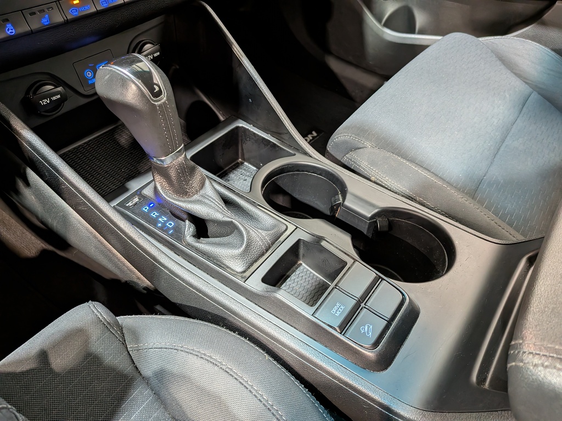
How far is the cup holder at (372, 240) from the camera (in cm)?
42.4
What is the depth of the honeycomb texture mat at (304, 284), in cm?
36.2
